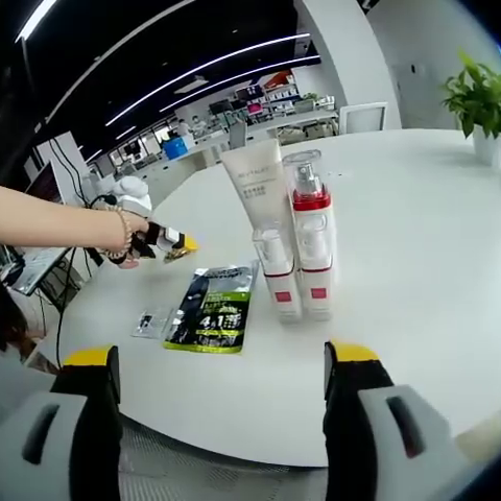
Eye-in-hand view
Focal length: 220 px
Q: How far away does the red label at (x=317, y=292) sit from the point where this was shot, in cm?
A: 19.0 cm
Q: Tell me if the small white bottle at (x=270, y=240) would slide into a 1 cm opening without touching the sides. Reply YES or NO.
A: NO
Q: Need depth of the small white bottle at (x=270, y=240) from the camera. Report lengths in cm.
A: 17.8 cm
